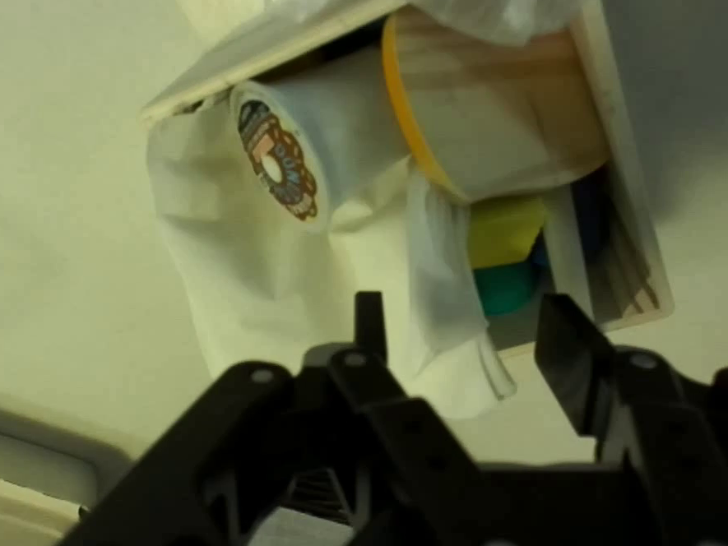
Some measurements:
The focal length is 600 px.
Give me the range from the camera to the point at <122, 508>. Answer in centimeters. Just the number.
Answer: 8.4
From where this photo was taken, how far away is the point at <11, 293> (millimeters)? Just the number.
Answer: 315
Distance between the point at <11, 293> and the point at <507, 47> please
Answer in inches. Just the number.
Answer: 10.9
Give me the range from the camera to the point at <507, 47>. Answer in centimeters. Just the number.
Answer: 18.1
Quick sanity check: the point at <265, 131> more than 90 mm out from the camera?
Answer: yes
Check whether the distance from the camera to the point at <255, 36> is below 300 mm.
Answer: yes
